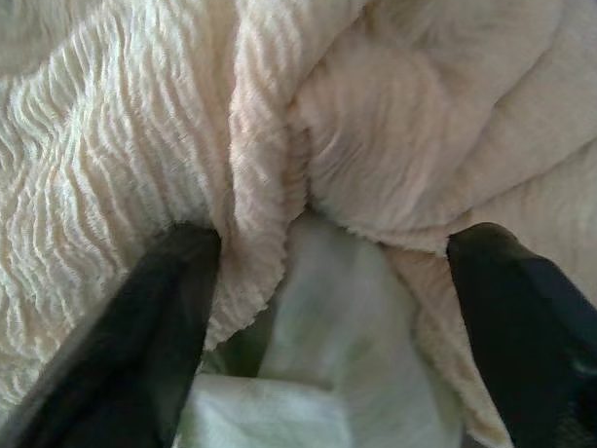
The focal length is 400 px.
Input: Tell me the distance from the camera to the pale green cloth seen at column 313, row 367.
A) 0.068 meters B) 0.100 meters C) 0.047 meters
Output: B
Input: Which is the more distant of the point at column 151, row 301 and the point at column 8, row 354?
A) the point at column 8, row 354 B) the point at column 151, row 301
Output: A
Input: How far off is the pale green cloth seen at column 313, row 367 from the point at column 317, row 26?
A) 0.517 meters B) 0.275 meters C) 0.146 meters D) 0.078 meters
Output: D
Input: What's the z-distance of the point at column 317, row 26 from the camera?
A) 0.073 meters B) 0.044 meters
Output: A
